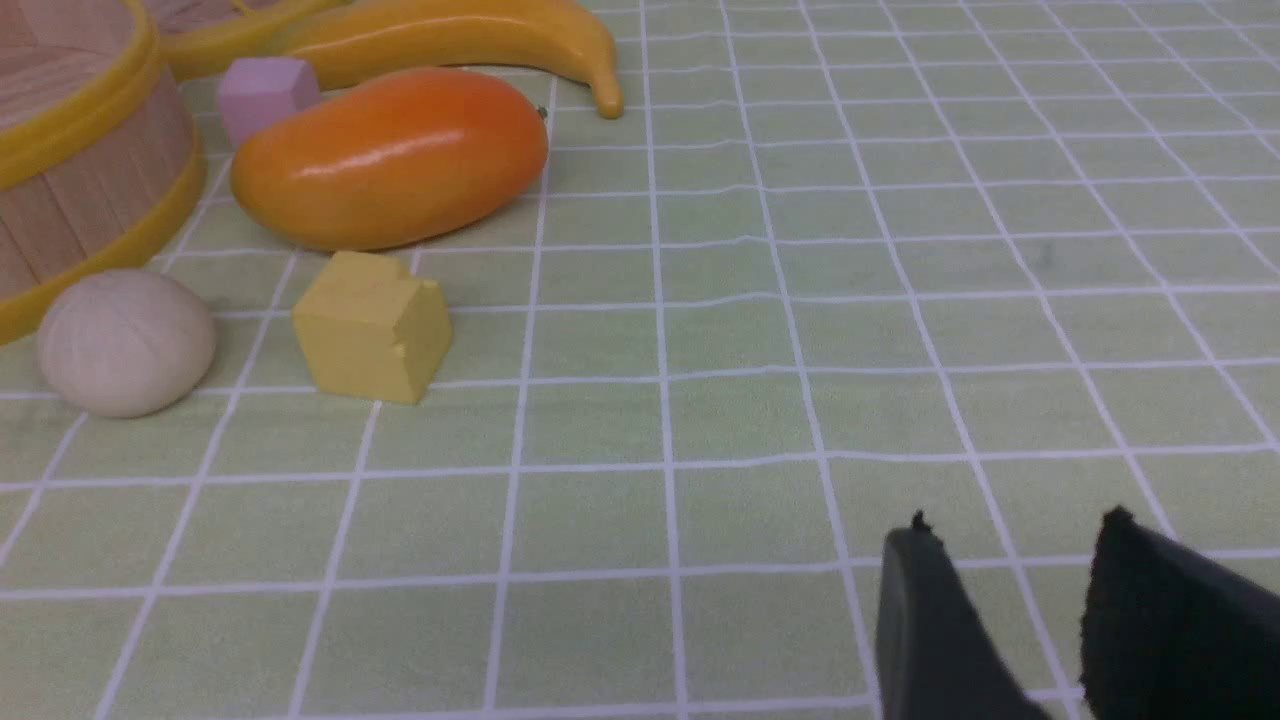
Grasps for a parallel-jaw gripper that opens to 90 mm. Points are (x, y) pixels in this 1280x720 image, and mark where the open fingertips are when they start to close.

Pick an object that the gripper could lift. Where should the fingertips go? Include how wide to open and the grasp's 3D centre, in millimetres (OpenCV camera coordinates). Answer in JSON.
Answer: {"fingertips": [[290, 431], [448, 283]], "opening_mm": 83, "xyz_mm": [-97, -9, 312]}

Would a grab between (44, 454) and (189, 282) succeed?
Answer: Yes

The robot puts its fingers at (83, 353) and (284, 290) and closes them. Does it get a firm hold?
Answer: No

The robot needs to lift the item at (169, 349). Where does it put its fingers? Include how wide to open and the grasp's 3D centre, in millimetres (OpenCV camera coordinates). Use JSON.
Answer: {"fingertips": [[65, 445], [203, 291]], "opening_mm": 77, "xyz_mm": [-176, -5, 309]}

